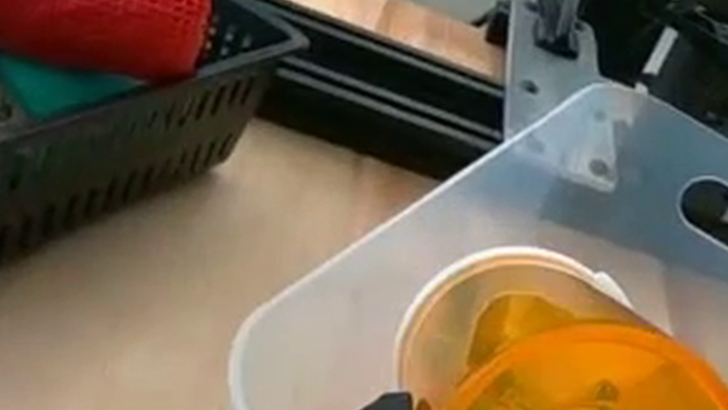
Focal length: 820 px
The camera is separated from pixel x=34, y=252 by 24 centimetres.
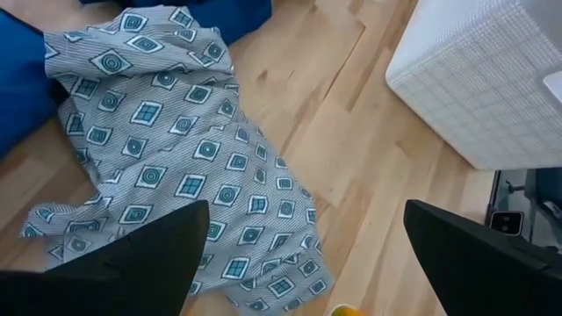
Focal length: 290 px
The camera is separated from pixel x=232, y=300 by 25 centimetres.
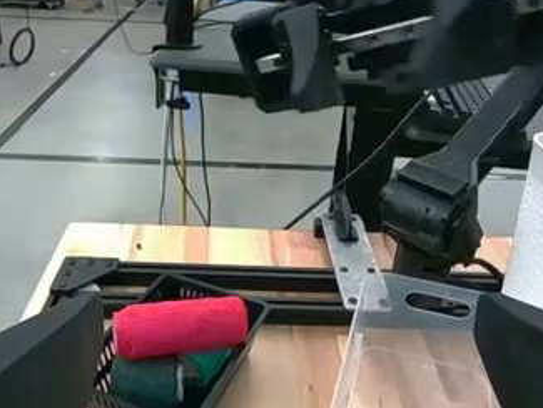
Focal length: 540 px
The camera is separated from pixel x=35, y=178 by 258 centimetres.
